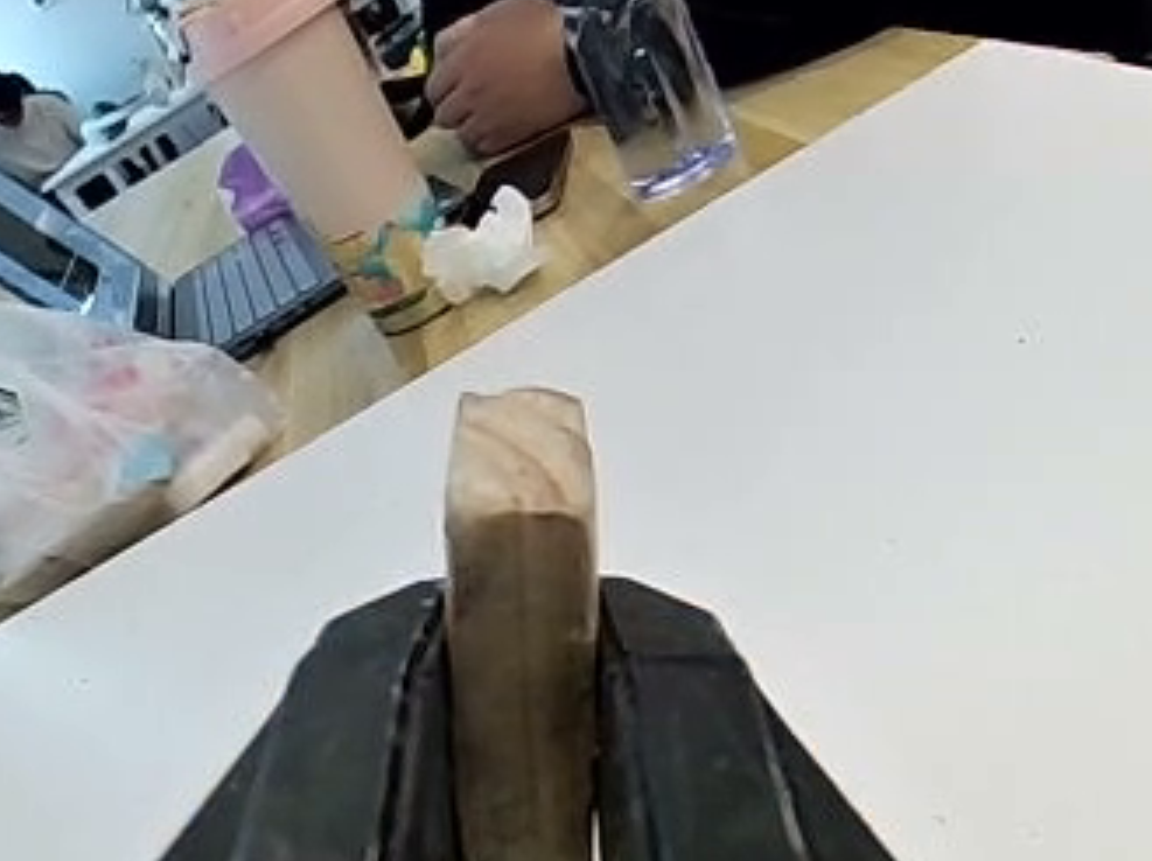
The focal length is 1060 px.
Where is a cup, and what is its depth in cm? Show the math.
Pixel: (285, 68)
Endpoints: (265, 166), (377, 87)
Apparent size = √((377 − 265)² + (166 − 87)²) = 137 px
True size ≈ 7.3 cm
Distance from the camera = focal length × true size / apparent size = 1060 × 7.3 / 137 = 56.5 cm
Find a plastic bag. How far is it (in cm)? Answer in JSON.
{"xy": [82, 432], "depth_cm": 53.3}
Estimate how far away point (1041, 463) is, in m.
0.260
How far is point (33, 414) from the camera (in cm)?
53.7
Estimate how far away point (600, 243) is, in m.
0.563
